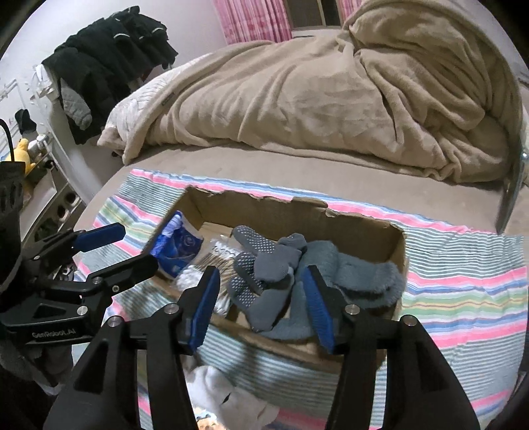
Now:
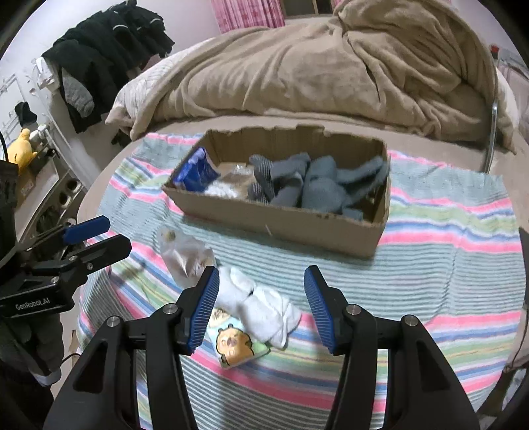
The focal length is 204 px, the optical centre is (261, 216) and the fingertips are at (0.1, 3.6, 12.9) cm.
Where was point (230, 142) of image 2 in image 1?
[213, 202]
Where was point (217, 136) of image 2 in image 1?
[197, 194]
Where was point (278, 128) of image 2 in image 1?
[269, 198]
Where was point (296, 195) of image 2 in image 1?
[283, 299]
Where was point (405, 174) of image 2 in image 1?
[420, 248]
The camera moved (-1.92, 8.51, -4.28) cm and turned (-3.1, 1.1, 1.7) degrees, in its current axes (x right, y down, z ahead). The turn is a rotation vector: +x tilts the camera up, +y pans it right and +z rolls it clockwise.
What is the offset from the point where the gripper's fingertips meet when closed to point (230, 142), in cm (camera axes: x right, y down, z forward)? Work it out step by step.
Match in image 1: (213, 202)
Lens distortion: too large to triangulate
Depth by eye ≈ 29.4 cm
Right of the camera ≈ -4.8 cm
Down from the camera ≈ -11.3 cm
Offset = (right, down, depth) - fingertips = (-4.8, -11.3, 29.4) - (0.1, 3.6, 12.9) = (-4.9, -14.9, 16.5) cm
Is that point where the fingertips would close? no
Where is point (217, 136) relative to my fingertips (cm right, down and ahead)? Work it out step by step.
Match in image 1: (197, 194)
Lens distortion: too large to triangulate
Depth by eye ≈ 29.5 cm
Right of the camera ≈ -6.9 cm
Down from the camera ≈ -12.5 cm
Offset = (right, down, depth) - fingertips = (-6.9, -12.5, 29.5) - (0.1, 3.6, 12.9) = (-7.0, -16.1, 16.6) cm
Is that point where the fingertips would close? no
